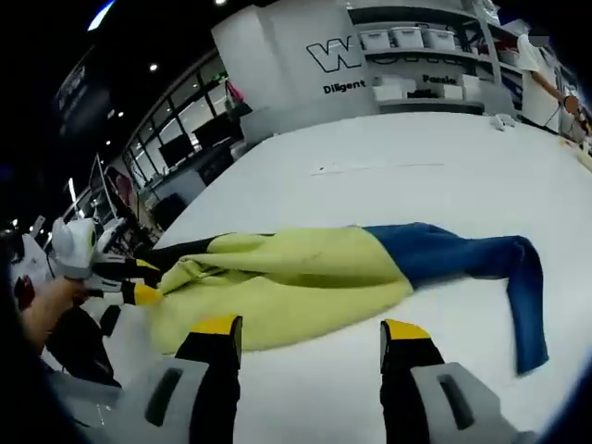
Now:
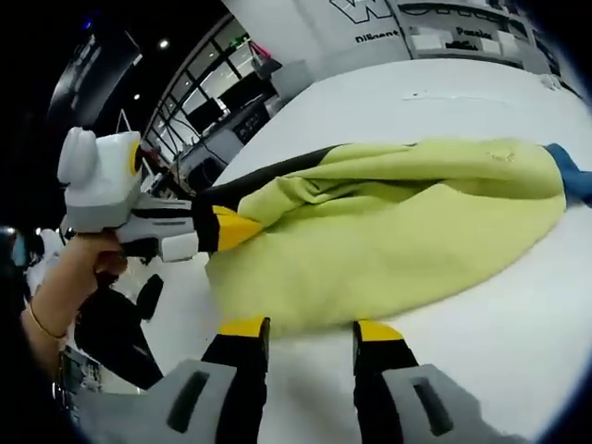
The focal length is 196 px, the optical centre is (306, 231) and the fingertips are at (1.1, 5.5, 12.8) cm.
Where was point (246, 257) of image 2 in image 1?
[163, 307]
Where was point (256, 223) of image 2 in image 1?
[159, 290]
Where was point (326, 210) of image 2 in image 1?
[207, 282]
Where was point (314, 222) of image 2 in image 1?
[200, 289]
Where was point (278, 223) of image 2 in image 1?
[180, 287]
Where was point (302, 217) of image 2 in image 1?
[194, 284]
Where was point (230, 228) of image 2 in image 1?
[140, 294]
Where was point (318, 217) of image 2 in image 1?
[202, 286]
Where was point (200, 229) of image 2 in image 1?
[124, 291]
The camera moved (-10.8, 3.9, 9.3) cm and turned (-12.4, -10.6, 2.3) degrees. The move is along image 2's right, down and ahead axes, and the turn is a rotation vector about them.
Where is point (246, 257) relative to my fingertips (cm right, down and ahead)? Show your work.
Match in image 1: (163, 307)
Lens distortion: too large to triangulate
Depth by eye ≈ 18.2 cm
Right of the camera ≈ -5.8 cm
Down from the camera ≈ 2.5 cm
From the fingertips = (right, down, depth) − fingertips = (-5.8, 2.5, 18.2) − (1.1, 5.5, 12.8) = (-6.9, -3.0, 5.4) cm
Between the fingers? no
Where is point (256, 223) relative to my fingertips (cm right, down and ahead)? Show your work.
Match in image 1: (159, 290)
Lens distortion: too large to triangulate
Depth by eye ≈ 18.7 cm
Right of the camera = (x − centre x) × depth / focal length = (256 − 306) × 18.7 / 196 = -4.8 cm
Down from the camera = (y − centre y) × depth / focal length = (223 − 231) × 18.7 / 196 = -0.8 cm
From the fingertips = (right, down, depth) − fingertips = (-4.8, -0.8, 18.7) − (1.1, 5.5, 12.8) = (-5.9, -6.3, 5.9) cm
Between the fingers? no
